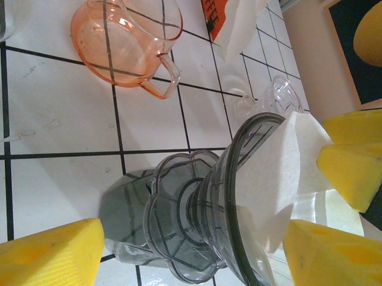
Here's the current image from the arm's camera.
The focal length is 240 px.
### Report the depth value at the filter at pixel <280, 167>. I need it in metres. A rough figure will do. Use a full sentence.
The depth of the filter at pixel <280, 167> is 0.10m.

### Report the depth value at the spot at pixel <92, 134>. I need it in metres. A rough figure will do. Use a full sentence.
The depth of the spot at pixel <92, 134> is 0.24m.

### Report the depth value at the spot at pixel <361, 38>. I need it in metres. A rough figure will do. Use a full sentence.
The depth of the spot at pixel <361, 38> is 0.64m.

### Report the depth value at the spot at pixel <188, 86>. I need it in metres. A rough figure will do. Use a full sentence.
The depth of the spot at pixel <188, 86> is 0.36m.

